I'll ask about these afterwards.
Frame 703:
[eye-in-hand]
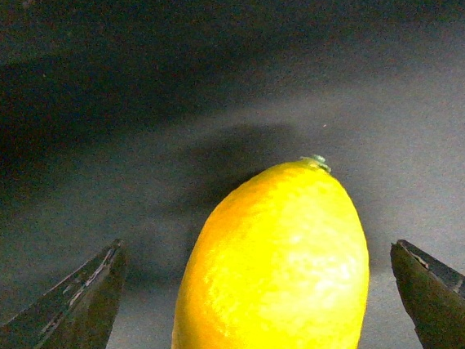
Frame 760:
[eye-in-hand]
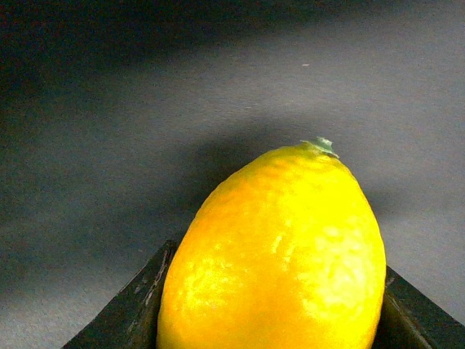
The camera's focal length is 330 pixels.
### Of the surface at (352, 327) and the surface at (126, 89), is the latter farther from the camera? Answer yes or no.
Yes.

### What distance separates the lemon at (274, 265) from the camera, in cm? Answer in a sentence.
The distance between the lens and the lemon at (274, 265) is 6.2 cm.

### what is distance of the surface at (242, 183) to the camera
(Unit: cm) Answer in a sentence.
Along the camera's viewing axis, the surface at (242, 183) is 7.4 cm out.

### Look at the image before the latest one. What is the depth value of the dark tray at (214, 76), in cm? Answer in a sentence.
The camera is separated from the dark tray at (214, 76) by 12.2 cm.

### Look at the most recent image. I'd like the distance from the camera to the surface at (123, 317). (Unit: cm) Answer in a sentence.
The surface at (123, 317) has a depth from the camera of 6.6 cm.

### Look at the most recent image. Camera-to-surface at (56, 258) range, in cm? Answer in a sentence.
The z-distance from the camera to the surface at (56, 258) is 14.1 cm.

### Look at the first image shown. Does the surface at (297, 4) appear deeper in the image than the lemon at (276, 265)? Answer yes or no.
Yes.

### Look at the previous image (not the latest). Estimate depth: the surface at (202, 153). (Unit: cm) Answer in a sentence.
The image puts the surface at (202, 153) at a depth of 12.5 cm.

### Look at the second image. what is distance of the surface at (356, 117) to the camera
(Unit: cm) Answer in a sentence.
Looking through the camera, the surface at (356, 117) is about 13.3 cm away.

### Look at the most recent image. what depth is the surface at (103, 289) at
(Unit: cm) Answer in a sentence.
As far as I can tell, the surface at (103, 289) is 14.2 cm from the camera.

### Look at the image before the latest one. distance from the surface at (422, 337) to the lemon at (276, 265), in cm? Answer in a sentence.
The distance from the surface at (422, 337) to the lemon at (276, 265) is 4.8 cm.

